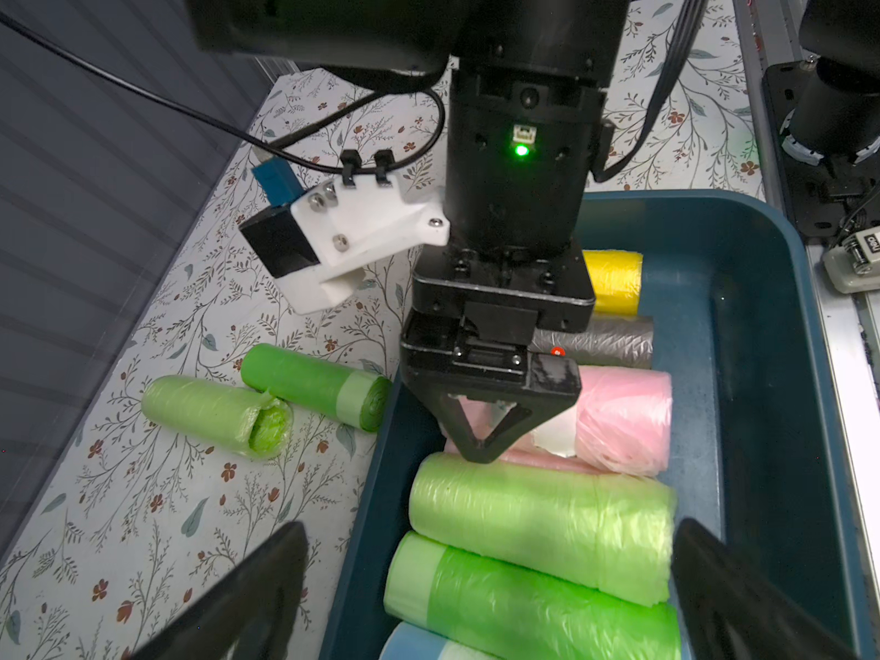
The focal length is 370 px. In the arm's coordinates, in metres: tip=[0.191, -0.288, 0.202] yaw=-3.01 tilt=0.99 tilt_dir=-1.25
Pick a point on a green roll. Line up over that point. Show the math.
Green roll: pixel (587, 528)
Where the gripper would land: (543, 539)
Offset right in the picture: about 0.021 m
Offset up in the picture: about 0.004 m
Picture right, in the arm's axes = (cos(yaw), sin(yaw)) = (cos(-3.01), sin(-3.01)) = (-0.991, -0.131)
Picture up, in the arm's axes = (-sin(yaw), cos(yaw)) = (0.131, -0.991)
Move = offset right * picture right + offset up * picture up = 0.021 * (-0.991, -0.131) + 0.004 * (0.131, -0.991) = (-0.020, -0.007) m
Target = tip + move = (0.191, -0.288) + (-0.020, -0.007) = (0.171, -0.295) m
Length of the move = sqrt((-0.020)^2 + (-0.007)^2) = 0.021 m
Lined up before moving (within 0.02 m)? 0.021 >= 0.02, so no
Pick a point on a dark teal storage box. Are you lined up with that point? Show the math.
Dark teal storage box: pixel (756, 473)
Where the gripper would land: (543, 539)
Offset right in the picture: about 0.122 m
Offset up in the picture: about 0.033 m
Picture right, in the arm's axes = (cos(yaw), sin(yaw)) = (cos(-3.01), sin(-3.01)) = (-0.991, -0.131)
Picture up, in the arm's axes = (-sin(yaw), cos(yaw)) = (0.131, -0.991)
Move = offset right * picture right + offset up * picture up = 0.122 * (-0.991, -0.131) + 0.033 * (0.131, -0.991) = (-0.117, -0.049) m
Target = tip + move = (0.191, -0.288) + (-0.117, -0.049) = (0.074, -0.337) m
Length of the move = sqrt((-0.117)^2 + (-0.049)^2) = 0.127 m
Lined up (within 0.02 m)? 0.127 >= 0.02, so no
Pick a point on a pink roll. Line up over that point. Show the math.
Pink roll: pixel (613, 432)
Where the gripper would land: (543, 539)
Offset right in the picture: about 0.039 m
Offset up in the picture: about 0.046 m
Picture right, in the arm's axes = (cos(yaw), sin(yaw)) = (cos(-3.01), sin(-3.01)) = (-0.991, -0.131)
Picture up, in the arm's axes = (-sin(yaw), cos(yaw)) = (0.131, -0.991)
Move = offset right * picture right + offset up * picture up = 0.039 * (-0.991, -0.131) + 0.046 * (0.131, -0.991) = (-0.033, -0.051) m
Target = tip + move = (0.191, -0.288) + (-0.033, -0.051) = (0.158, -0.339) m
Length of the move = sqrt((-0.033)^2 + (-0.051)^2) = 0.061 m
Lined up before moving (within 0.02 m)? 0.061 >= 0.02, so no
